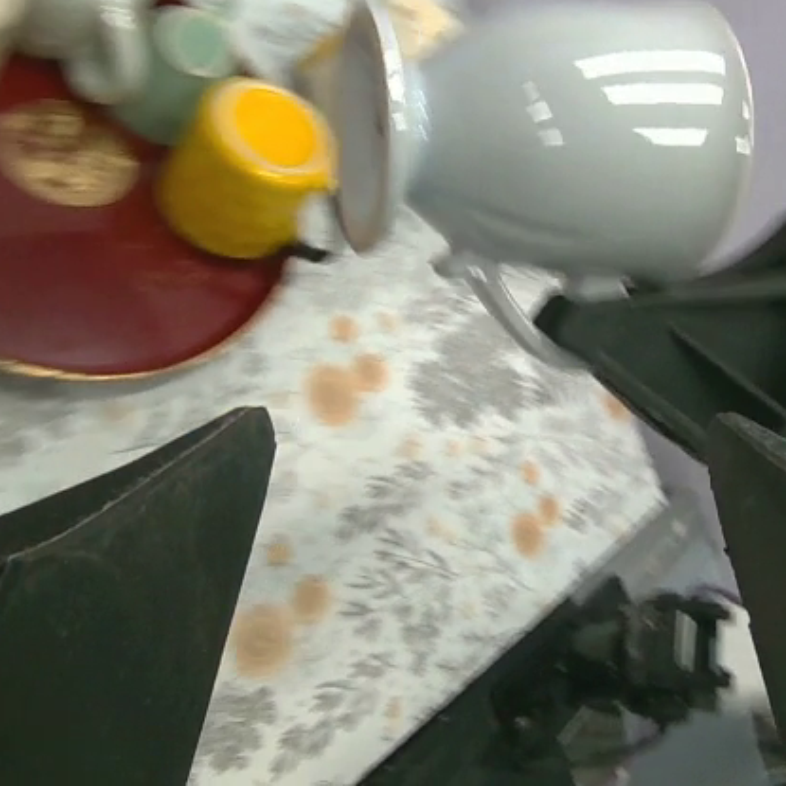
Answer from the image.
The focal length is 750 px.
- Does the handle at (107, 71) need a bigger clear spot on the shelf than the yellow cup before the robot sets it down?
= no
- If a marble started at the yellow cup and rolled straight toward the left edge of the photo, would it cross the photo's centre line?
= no
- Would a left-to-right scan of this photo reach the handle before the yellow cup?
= yes
